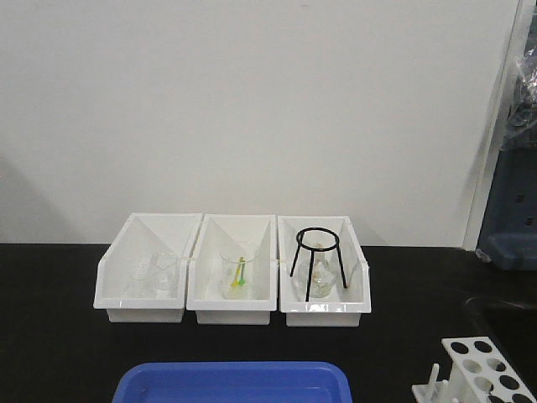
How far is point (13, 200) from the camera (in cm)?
95.1
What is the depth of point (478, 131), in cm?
87.3
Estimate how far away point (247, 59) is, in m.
0.82
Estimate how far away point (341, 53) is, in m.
0.81
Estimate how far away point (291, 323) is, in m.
0.74
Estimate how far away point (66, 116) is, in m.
0.88
